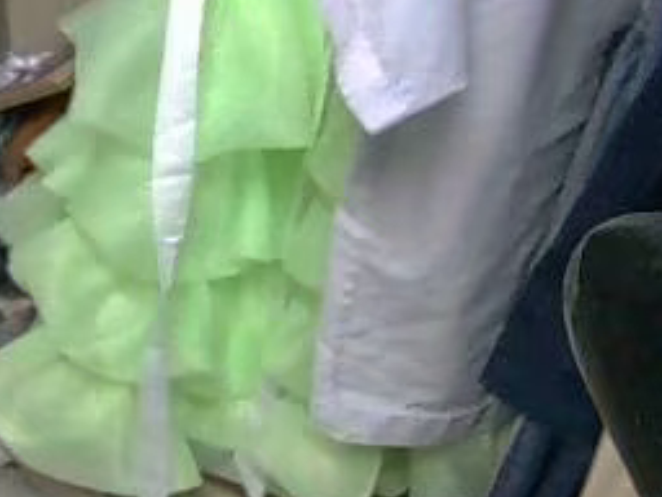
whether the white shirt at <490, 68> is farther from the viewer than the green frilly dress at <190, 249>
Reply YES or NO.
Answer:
NO
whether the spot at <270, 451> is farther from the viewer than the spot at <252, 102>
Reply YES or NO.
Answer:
YES
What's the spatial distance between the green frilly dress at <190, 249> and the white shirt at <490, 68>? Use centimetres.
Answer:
It's about 26.0 cm.
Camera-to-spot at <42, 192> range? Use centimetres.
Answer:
It's about 75.6 cm away.
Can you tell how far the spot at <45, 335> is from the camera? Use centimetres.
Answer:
I'd say 77.5 cm.
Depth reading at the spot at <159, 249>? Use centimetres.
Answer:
Around 70.0 cm.
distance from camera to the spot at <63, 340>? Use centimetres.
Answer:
That's 75.3 cm.
